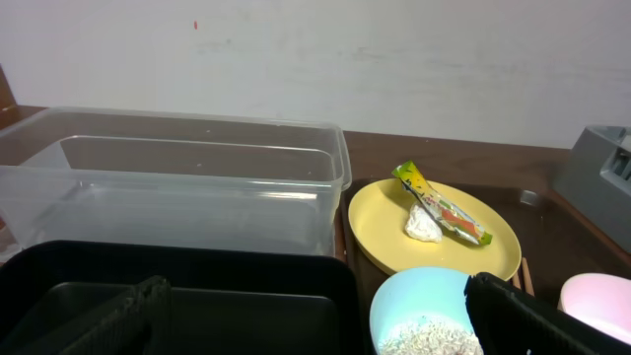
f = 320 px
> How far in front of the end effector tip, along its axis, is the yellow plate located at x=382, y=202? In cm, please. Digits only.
28
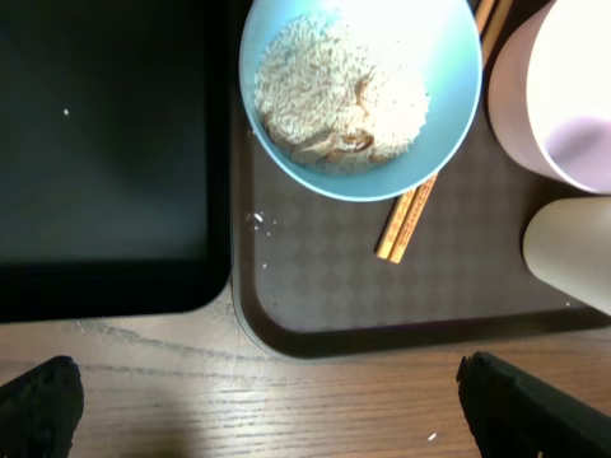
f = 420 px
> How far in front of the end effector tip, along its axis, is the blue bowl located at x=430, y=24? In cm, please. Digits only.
16
